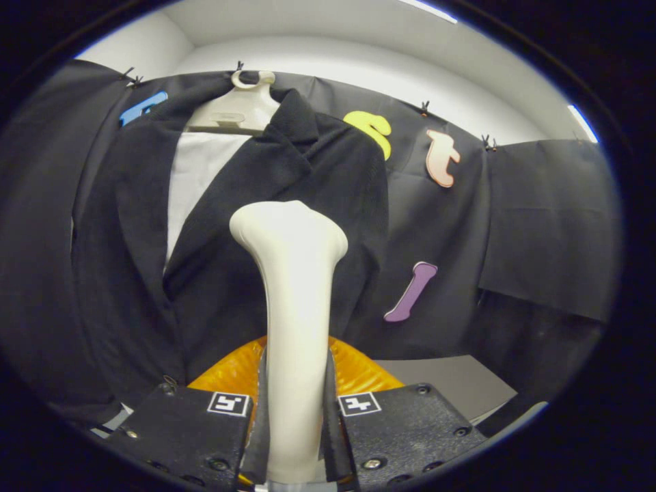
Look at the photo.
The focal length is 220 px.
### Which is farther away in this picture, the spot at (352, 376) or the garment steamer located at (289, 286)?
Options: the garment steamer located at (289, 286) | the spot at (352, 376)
the garment steamer located at (289, 286)

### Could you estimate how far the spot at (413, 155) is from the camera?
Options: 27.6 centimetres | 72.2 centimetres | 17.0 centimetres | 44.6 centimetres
72.2 centimetres

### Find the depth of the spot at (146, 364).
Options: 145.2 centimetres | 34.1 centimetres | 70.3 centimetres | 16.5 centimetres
16.5 centimetres

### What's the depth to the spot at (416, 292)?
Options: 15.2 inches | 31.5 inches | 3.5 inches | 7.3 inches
31.5 inches

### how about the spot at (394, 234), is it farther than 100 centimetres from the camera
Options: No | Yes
No

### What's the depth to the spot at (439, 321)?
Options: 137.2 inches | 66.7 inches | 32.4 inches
32.4 inches

